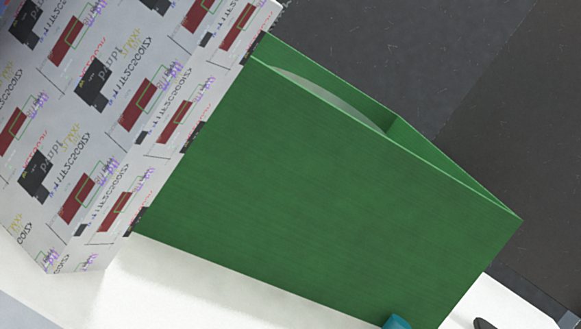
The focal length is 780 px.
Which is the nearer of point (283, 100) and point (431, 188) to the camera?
point (283, 100)

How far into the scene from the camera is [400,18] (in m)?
1.333

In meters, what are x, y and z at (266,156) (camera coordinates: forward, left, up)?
(0.646, 0.020, 0.007)

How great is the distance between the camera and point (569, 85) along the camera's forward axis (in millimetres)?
931

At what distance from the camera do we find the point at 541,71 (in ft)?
3.062

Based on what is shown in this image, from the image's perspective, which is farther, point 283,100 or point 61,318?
point 283,100

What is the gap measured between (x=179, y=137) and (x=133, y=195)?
0.159 feet

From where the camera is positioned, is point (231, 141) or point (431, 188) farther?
point (431, 188)

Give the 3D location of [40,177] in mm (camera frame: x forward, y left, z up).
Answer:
(499, 160, -8)

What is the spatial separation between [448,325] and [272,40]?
0.411m

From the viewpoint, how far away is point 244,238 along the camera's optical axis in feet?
2.223

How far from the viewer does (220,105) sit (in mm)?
606

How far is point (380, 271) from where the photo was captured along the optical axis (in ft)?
2.504

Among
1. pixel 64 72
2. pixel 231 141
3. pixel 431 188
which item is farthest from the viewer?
pixel 431 188

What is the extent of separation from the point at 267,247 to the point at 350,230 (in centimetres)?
8.2

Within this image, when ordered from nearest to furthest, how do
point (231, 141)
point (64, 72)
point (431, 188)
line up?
1. point (64, 72)
2. point (231, 141)
3. point (431, 188)

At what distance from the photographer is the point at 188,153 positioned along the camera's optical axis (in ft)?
2.019

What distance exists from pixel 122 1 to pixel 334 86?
1.600 feet

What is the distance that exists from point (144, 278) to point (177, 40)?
193 mm

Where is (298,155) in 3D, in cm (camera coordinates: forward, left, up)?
(65.8, -0.7, 0.7)

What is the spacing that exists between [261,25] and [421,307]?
0.424 m

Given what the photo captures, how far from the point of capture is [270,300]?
684 millimetres

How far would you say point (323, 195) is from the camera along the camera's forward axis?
69.0cm
